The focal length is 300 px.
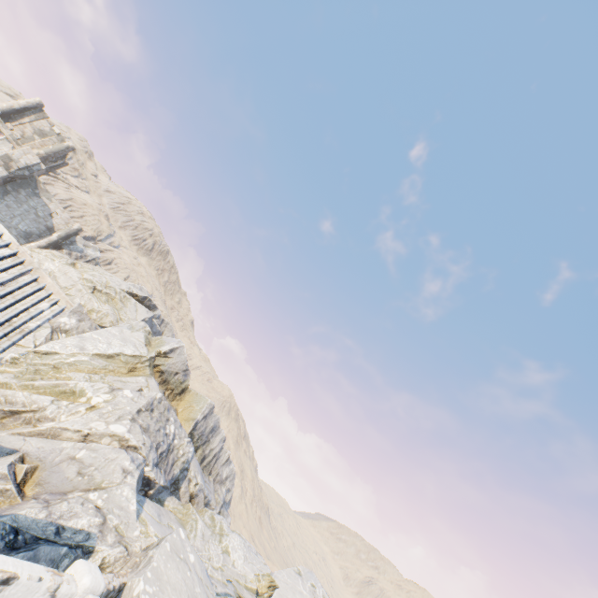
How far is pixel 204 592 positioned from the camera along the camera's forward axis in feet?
32.1

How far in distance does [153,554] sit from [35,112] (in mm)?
44611

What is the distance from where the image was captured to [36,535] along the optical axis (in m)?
8.88

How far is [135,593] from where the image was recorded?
8117 millimetres

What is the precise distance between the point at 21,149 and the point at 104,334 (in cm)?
1998

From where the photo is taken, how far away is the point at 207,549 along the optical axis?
15.1 m

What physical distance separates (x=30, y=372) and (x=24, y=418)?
7942 millimetres

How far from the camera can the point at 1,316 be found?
5.12 metres

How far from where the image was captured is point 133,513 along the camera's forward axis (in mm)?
11148

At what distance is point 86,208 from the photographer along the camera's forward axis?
223 ft

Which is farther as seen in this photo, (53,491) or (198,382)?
(198,382)

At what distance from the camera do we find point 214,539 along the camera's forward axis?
16.5 meters

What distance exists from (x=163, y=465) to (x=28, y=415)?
8040 millimetres

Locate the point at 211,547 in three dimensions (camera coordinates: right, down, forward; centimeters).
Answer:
(-454, 1290, 1555)

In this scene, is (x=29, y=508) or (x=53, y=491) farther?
(x=53, y=491)

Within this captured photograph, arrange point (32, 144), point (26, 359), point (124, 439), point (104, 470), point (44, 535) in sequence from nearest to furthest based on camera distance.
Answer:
point (44, 535) < point (104, 470) < point (124, 439) < point (26, 359) < point (32, 144)

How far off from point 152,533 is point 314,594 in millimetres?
8989

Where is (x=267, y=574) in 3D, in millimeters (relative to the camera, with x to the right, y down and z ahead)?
(-1631, 14337, 15578)

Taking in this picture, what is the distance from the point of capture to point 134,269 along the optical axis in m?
73.7

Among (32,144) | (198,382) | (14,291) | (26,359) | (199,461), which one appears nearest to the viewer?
(14,291)

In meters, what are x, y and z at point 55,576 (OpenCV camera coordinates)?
(-4.89, 5.57, 6.01)

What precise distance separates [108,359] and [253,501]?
55065mm

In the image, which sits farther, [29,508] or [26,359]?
[26,359]
